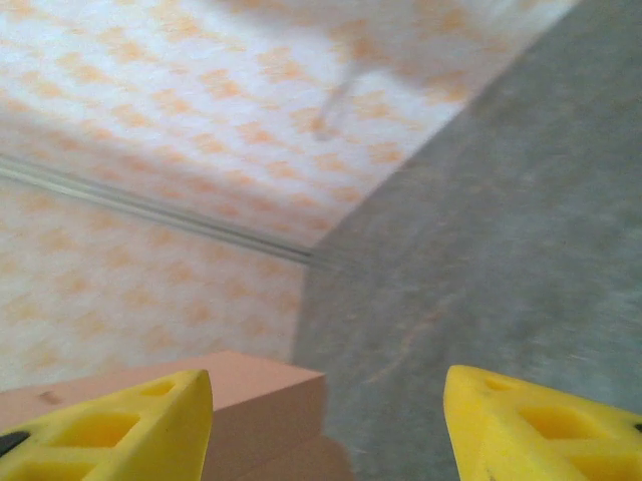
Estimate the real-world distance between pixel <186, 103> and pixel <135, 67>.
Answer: The real-world distance between pixel <186, 103> and pixel <135, 67> is approximately 7.6 centimetres.
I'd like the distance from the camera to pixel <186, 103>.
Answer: The range from the camera to pixel <186, 103> is 55.4 centimetres.
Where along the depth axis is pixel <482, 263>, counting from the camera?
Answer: Measured from the camera, pixel <482, 263> is 36.4 centimetres away.
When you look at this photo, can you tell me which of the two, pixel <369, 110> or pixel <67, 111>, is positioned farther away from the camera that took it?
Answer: As for pixel <369, 110> and pixel <67, 111>, the farther away is pixel <67, 111>.
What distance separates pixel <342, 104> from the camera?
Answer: The camera sees pixel <342, 104> at a depth of 50.8 centimetres.
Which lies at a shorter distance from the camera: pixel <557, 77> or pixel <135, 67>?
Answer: Of pixel <557, 77> and pixel <135, 67>, the shallower in depth is pixel <557, 77>.
